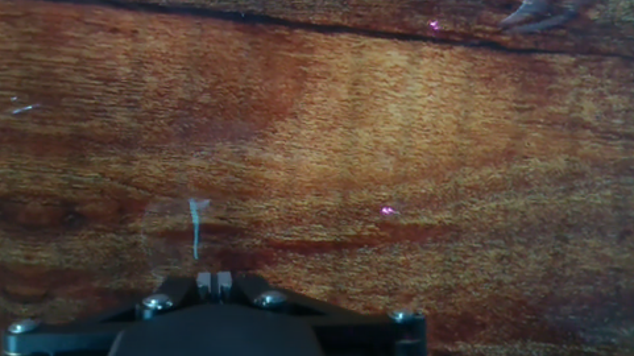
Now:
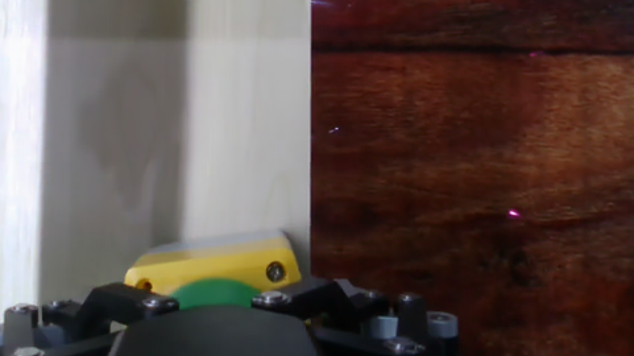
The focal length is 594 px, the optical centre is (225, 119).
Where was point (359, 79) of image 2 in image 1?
[76, 40]
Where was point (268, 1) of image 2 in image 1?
out of view
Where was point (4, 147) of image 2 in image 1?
out of view
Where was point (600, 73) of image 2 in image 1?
[378, 61]
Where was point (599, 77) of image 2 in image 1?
[376, 66]
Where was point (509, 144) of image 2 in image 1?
[255, 141]
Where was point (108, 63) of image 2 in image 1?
out of view
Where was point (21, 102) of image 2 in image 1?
out of view
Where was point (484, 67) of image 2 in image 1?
[235, 41]
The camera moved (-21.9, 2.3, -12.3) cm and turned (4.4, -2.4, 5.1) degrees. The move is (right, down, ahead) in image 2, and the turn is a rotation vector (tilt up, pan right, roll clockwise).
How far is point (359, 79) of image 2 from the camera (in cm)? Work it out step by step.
Match in image 1: (76, 40)
Lens distortion: small
Corrected for the turn = (76, 40) rotated by (-4.4, 2.4, -5.1) degrees = (99, 99)
Parallax in x = 99 − 359 = -260 px
Pixels from centre = 99 − 225 = -126 px
Depth = (focal length × move right − pixels from centre × move ahead) ÷ parallax = (594 × (-21.9) − (-126) × (-12.3)) ÷ (-260) = (-13008.6 − 1549.8) ÷ (-260) = -14558.4 ÷ (-260) = 56.0 cm
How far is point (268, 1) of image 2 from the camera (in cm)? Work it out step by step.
Match in image 1: out of view, so can't triangulate
Depth by eye ≈ 30.6 cm
